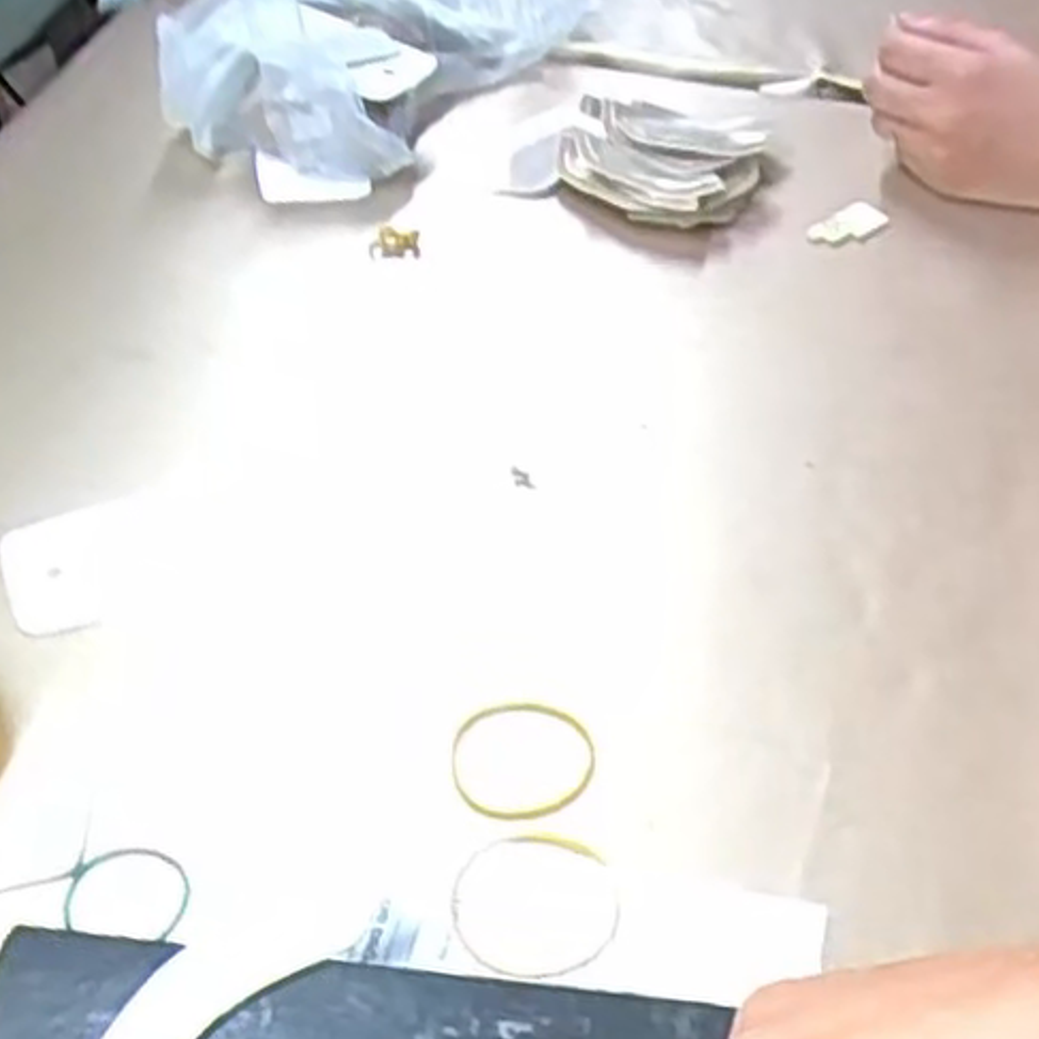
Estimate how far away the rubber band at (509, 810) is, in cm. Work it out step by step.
Endpoints: (449, 762), (597, 762)
True size ≈ 4.6 cm
Size in pixels = 597 - 449 = 148 px
Focal length ≈ 1390 px
Depth = focal length * true size / size in pixels = 1390 * 4.6 / 148 = 43.2 cm
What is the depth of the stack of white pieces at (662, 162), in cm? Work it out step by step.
Endpoints: (558, 148), (761, 181)
True size ≈ 9.9 cm
Size in pixels = sqrt((761 - 558)^2 + (181 - 148)^2) = 206 px
Depth = focal length * true size / size in pixels = 1390 * 9.9 / 206 = 66.8 cm
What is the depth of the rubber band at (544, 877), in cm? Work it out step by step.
Endpoints: (448, 903), (620, 903)
True size ≈ 4.9 cm
Size in pixels = 620 - 448 = 172 px
Depth = focal length * true size / size in pixels = 1390 * 4.9 / 172 = 39.6 cm
